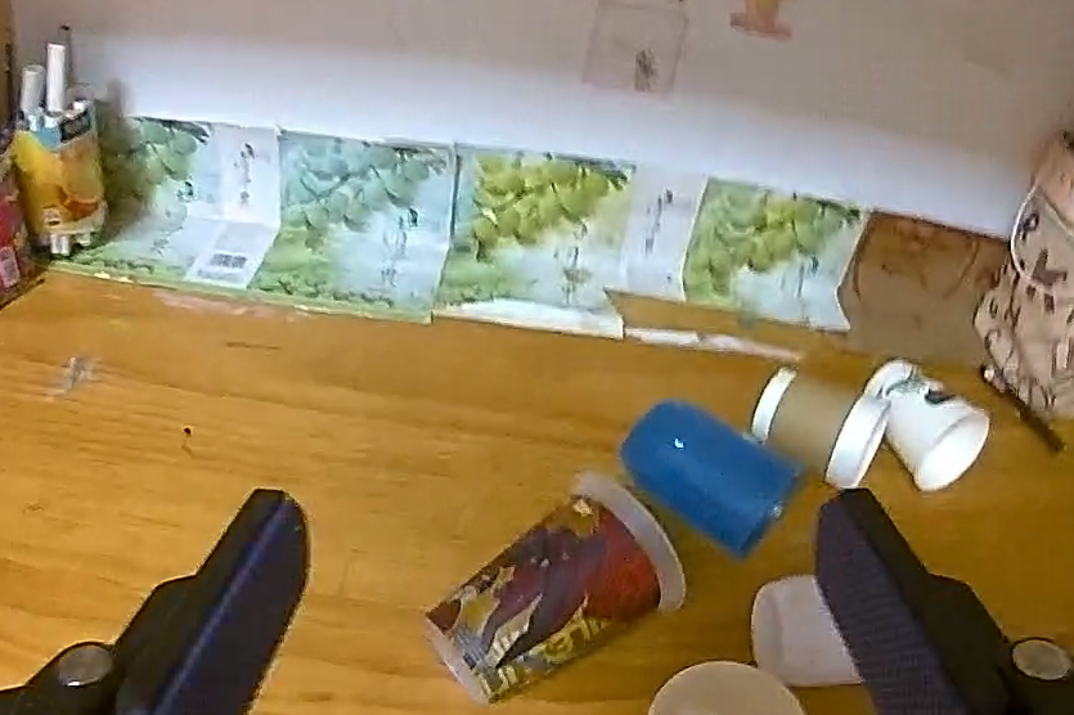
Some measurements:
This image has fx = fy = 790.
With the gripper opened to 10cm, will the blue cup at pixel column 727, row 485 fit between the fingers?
yes
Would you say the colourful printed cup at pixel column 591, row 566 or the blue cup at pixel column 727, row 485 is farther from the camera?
the blue cup
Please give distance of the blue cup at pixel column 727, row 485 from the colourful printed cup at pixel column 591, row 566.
12.0cm
